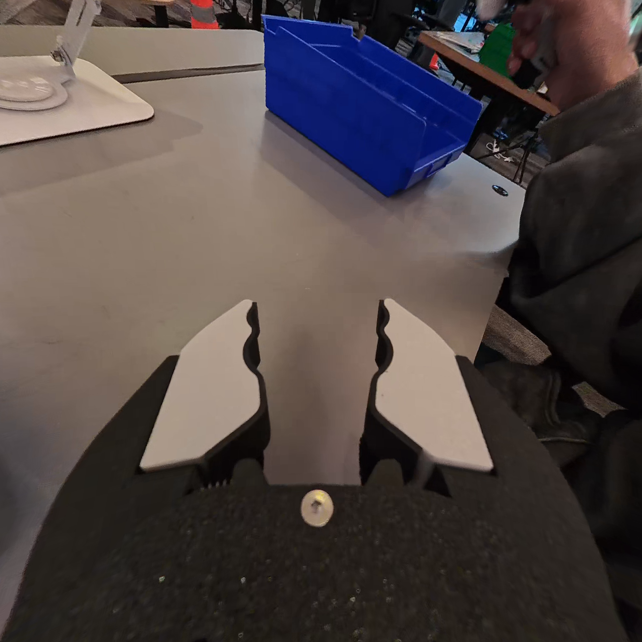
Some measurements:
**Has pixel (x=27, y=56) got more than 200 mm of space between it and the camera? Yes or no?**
Yes.

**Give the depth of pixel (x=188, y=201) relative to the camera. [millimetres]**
287 mm.

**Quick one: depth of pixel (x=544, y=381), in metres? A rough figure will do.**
0.35 m.

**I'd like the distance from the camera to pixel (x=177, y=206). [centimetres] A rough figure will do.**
28 cm.

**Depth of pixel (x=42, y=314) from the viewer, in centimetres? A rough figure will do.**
19 cm.

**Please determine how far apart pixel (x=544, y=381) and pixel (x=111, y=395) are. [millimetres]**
462 mm.

